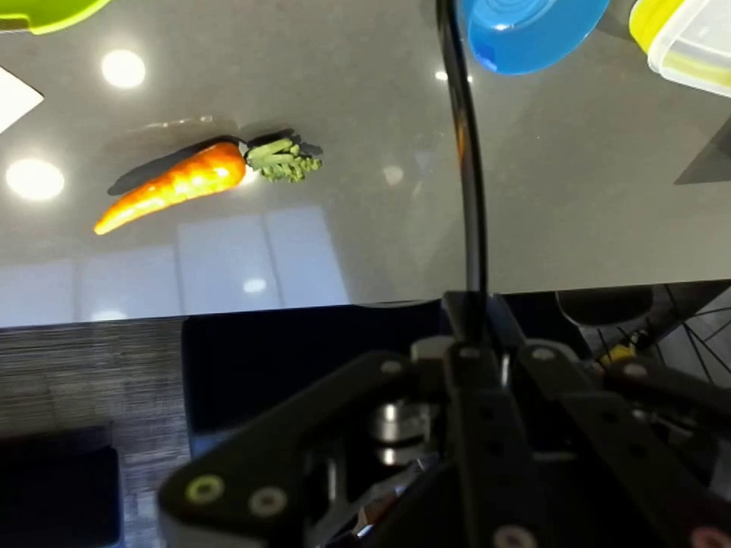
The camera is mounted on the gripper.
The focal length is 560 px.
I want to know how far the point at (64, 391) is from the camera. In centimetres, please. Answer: Depth: 262.4 cm.
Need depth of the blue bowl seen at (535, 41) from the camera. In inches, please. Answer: The camera is 18.7 in from the blue bowl seen at (535, 41).
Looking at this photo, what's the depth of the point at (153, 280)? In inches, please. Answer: Estimated at 25.2 in.
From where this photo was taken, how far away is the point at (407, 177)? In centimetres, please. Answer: About 61.6 cm.
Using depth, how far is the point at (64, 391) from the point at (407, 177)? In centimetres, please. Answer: Around 255.8 cm, point to point.
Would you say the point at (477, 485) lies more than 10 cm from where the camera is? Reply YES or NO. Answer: NO
